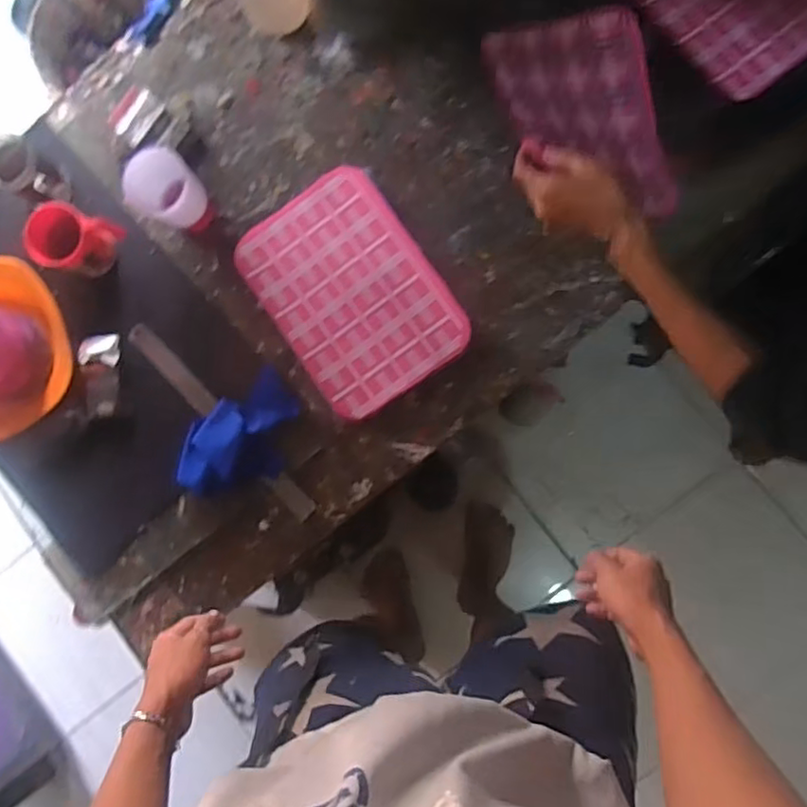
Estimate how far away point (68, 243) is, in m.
0.757
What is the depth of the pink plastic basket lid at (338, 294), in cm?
78.3
